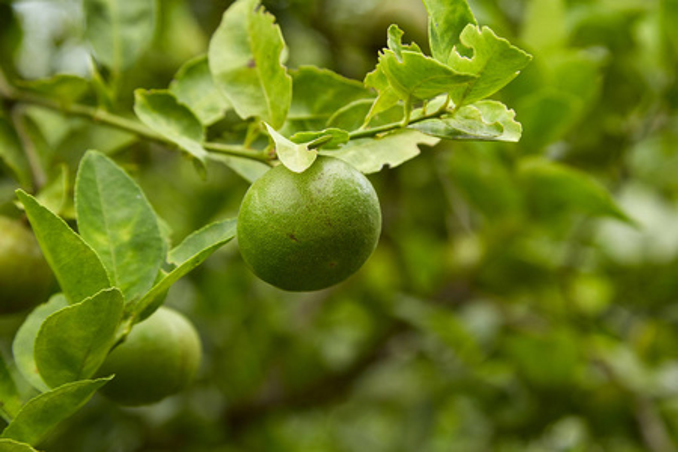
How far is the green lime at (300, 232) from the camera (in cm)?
42.5
